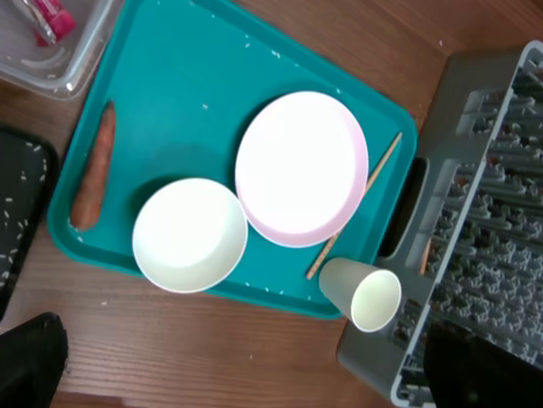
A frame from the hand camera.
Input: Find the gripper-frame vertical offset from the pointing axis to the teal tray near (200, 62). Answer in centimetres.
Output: The up/down offset of the teal tray from the tool axis, in the gripper frame, is 2.9 cm up.
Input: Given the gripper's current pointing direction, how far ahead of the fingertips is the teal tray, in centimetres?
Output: Looking down the gripper's axis, the fingertips are behind the teal tray by 35.2 cm.
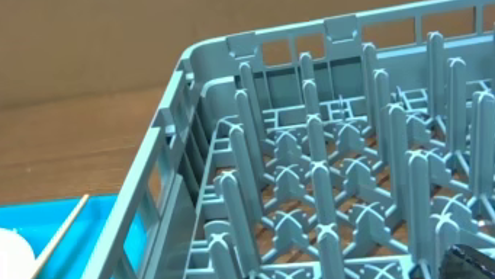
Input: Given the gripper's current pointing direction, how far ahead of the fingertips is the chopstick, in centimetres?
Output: Looking down the gripper's axis, the fingertips are behind the chopstick by 22.4 cm.
